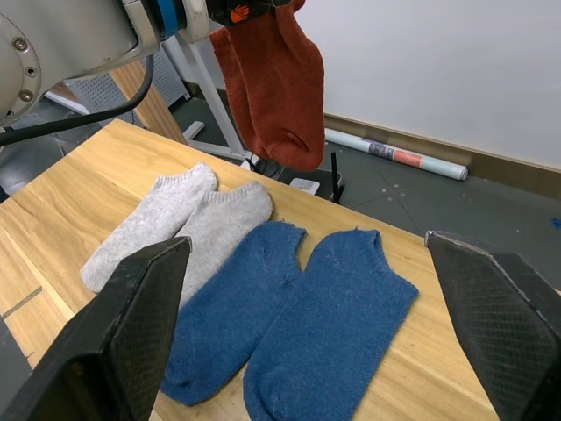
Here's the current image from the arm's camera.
In three-dimensional space, how far apart are the spot at pixel column 237, row 384 and the blue socks at column 298, row 324, in inches? Tell me briefly. Answer: About 2.6 inches, straight-line.
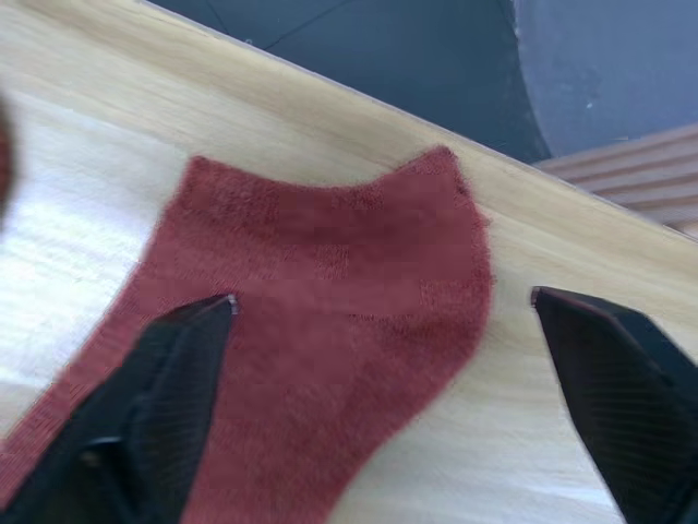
In three-dimensional space, how far apart are the outermost rust red sock at column 328, row 317 and the spot at pixel column 416, row 342, in inches? Tell me briefly. Answer: About 1.1 inches, straight-line.
